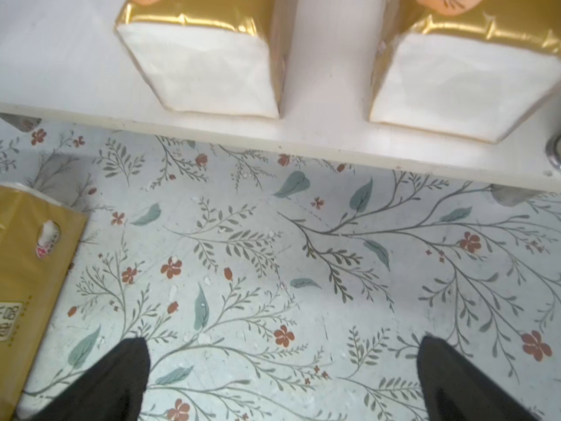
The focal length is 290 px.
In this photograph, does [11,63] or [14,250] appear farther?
[11,63]

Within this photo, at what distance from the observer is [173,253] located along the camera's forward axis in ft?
0.832

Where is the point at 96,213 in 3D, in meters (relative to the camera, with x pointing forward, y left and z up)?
(0.269, 0.169, -0.002)

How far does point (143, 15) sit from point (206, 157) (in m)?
0.142

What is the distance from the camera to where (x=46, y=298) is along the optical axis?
0.236m

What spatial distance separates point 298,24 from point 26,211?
0.792 feet

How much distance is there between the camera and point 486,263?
0.766 feet

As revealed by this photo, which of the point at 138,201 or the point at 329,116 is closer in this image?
the point at 329,116

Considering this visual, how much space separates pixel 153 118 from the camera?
215 mm

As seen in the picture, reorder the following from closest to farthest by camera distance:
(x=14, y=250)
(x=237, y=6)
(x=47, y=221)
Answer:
1. (x=237, y=6)
2. (x=14, y=250)
3. (x=47, y=221)

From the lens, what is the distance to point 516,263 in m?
0.232

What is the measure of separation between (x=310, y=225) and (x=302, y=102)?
0.315 ft

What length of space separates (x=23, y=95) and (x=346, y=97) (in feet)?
0.833

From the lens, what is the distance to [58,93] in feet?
0.741

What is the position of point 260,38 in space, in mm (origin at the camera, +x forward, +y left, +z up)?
(142, 10, 81)

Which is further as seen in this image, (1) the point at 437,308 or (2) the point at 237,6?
(1) the point at 437,308

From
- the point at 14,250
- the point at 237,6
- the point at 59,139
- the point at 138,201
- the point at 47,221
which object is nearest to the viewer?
the point at 237,6

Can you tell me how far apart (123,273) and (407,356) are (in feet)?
0.769

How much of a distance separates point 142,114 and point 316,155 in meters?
0.133

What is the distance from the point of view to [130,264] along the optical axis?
254mm

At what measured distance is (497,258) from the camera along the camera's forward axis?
0.768ft

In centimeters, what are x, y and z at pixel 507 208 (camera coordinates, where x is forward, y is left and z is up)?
(24.5, -19.1, 0.2)

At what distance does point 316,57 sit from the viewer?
0.220 metres
